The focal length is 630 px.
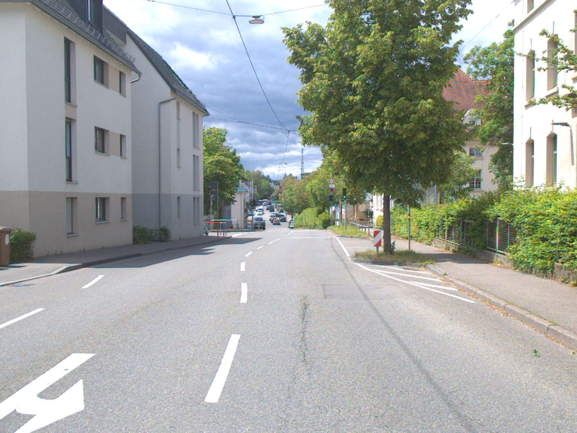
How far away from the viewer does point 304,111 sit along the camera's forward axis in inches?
818

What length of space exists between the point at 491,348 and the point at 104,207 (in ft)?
77.4

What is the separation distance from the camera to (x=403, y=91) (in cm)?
2015

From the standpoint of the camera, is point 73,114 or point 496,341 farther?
point 73,114

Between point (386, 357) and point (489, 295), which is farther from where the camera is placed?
point (489, 295)

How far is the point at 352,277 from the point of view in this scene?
1572 centimetres

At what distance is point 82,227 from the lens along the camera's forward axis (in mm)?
25026

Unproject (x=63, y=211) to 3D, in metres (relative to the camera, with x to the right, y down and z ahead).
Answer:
(-8.23, -0.19, 23.26)

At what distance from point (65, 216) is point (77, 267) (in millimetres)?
5963

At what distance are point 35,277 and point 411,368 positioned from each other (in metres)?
11.9

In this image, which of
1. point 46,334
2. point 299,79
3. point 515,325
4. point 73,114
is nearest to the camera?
point 46,334

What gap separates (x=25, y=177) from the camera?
67.7 ft

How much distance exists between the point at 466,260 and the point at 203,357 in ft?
45.7

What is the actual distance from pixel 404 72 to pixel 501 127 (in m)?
28.0

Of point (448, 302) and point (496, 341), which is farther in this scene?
point (448, 302)

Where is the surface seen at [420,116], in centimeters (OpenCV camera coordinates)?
(411, -296, 1949)

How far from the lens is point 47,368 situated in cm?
627

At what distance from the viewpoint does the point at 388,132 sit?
20000 millimetres

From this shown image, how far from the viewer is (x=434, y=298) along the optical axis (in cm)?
1175

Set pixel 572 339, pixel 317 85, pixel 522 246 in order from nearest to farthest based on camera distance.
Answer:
1. pixel 572 339
2. pixel 522 246
3. pixel 317 85

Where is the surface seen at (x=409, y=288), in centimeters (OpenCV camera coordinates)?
(258, 147, 1342)

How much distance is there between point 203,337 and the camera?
7968 millimetres

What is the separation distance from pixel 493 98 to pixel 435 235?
21869 millimetres
